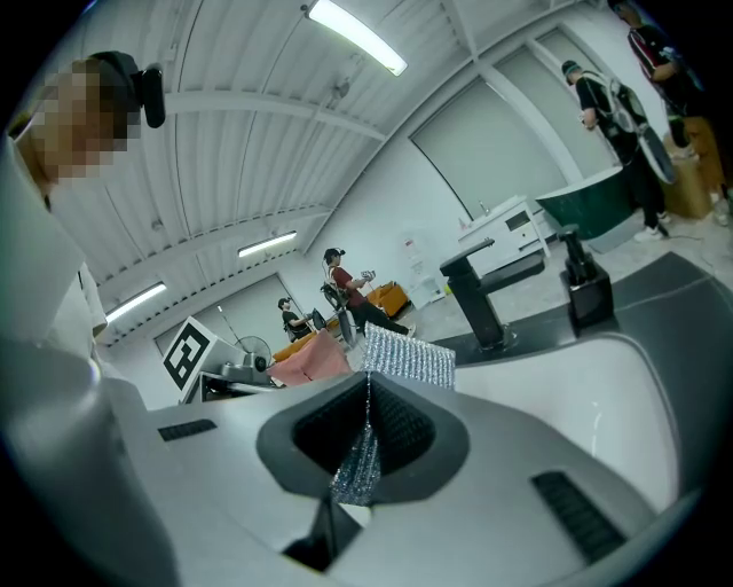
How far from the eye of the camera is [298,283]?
449.8cm

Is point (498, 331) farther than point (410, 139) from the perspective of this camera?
No

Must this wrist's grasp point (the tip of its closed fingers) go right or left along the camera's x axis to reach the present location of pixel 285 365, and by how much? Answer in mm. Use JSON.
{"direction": "left", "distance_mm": 584}

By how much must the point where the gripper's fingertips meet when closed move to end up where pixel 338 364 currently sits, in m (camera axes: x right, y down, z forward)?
(-0.239, 0.556, 1.260)

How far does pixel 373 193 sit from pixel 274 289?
3342 mm

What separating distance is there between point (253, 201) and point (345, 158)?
1.57m

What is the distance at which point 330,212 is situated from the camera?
3454 mm

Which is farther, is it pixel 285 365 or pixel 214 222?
pixel 214 222

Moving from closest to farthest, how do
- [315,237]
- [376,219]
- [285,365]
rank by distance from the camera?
1. [285,365]
2. [376,219]
3. [315,237]

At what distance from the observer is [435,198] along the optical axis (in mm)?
2415

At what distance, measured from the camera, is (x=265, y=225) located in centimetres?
249.4

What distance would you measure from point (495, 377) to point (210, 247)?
312.7 cm

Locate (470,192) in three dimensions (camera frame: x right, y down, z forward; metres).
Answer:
(1.498, -1.448, 2.132)

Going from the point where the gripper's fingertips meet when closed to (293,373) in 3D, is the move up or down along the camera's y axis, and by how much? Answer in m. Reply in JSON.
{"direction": "down", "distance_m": 0.552}

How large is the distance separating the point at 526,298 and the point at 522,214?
3.212 feet

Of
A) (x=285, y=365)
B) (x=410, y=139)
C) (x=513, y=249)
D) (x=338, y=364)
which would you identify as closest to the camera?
(x=285, y=365)

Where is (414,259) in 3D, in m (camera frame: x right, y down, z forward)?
(0.737, -0.497, 2.709)

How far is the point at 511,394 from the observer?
180mm

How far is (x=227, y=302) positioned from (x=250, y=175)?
3090mm

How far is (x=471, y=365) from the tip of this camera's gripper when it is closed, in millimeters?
267

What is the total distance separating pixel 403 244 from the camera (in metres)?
3.05

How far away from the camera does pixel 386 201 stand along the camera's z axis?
288.3cm

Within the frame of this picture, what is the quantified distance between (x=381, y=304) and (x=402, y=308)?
20.62 inches

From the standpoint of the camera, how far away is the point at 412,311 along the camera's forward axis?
294.1 centimetres

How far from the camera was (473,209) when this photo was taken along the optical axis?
221.3cm

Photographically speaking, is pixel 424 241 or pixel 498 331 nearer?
pixel 498 331

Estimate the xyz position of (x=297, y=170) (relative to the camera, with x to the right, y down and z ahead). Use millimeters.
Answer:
(-1000, -1700, 2063)
